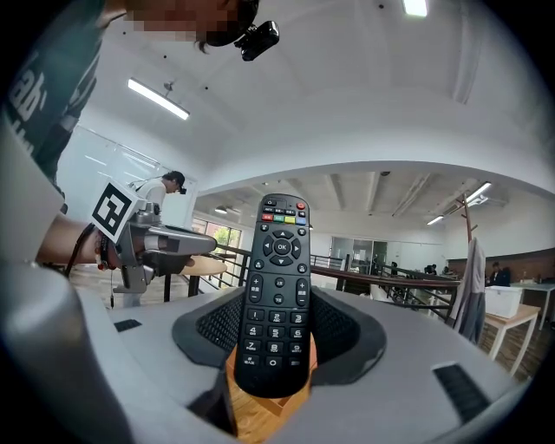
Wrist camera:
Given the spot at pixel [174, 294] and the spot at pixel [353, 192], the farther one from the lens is the spot at pixel [353, 192].
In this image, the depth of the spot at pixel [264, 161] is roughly 1.99 metres.
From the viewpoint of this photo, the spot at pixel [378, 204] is 4.50 metres away.
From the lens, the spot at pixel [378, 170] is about 1.20 metres away.
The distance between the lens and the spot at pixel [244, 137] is 2.56 metres.
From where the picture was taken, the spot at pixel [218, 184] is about 2.62 metres away.
